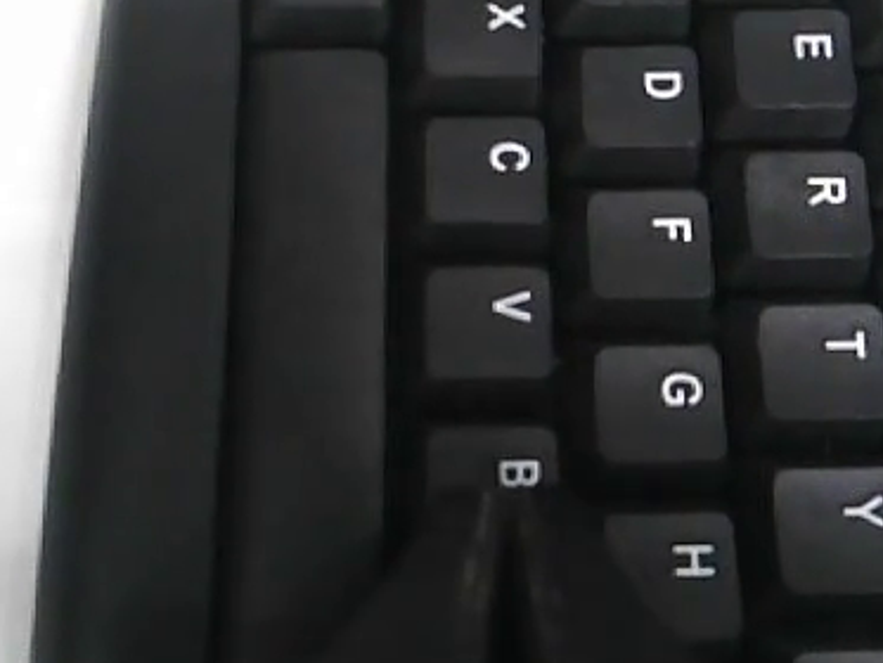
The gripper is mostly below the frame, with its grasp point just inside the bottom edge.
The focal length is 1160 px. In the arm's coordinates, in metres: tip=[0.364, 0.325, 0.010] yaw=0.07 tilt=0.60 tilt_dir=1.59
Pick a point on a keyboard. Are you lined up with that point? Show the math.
Keyboard: pixel (732, 164)
Going straight down, the gripper lands at: (503, 633)
Gap right in the image ~ 0.027 m
Gap up in the image ~ 0.055 m
Image right, in the arm's axes = (cos(yaw), sin(yaw)) = (cos(0.07), sin(0.07)) = (0.998, 0.070)
Image up, in the arm's axes = (-sin(yaw), cos(yaw)) = (-0.070, 0.998)
Move = gap right * image right + gap up * image up = 0.027 * (0.998, 0.070) + 0.055 * (-0.070, 0.998) = (0.023, 0.057) m
New position = tip + move = (0.364, 0.325) + (0.023, 0.057) = (0.387, 0.382) m
Distance to move = sqrt(0.023**2 + 0.057**2) = 0.061 m
Lined up (within 0.02 m)? 0.061 >= 0.02, so no
